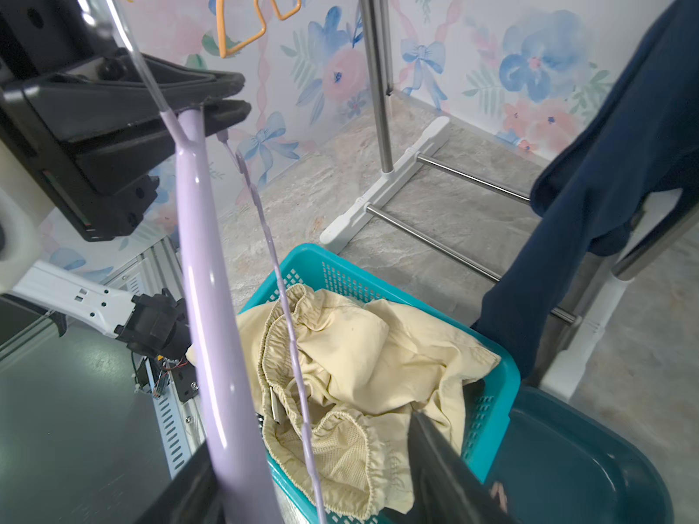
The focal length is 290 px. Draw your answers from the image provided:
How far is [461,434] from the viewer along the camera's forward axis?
0.33 m

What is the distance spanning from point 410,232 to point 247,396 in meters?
0.49

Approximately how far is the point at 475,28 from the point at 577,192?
1.976 ft

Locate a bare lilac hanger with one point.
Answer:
(205, 291)

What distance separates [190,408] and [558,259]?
1.845 ft

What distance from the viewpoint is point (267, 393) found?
1.105 ft

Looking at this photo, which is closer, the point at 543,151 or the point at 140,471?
the point at 140,471

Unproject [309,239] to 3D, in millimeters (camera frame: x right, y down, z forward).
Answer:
(-89, -45, 627)

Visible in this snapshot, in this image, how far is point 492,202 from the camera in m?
0.58

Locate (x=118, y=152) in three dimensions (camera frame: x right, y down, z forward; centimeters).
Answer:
(-10.4, -4.6, 12.6)

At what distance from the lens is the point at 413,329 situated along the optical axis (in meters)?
0.38

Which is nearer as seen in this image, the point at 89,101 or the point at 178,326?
the point at 89,101

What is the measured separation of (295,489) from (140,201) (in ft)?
1.03

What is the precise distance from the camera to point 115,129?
119 millimetres

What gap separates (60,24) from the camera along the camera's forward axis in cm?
12.6

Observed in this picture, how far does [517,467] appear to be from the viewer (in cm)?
37.6

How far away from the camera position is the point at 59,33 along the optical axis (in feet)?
0.41

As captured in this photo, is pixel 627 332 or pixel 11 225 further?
pixel 627 332
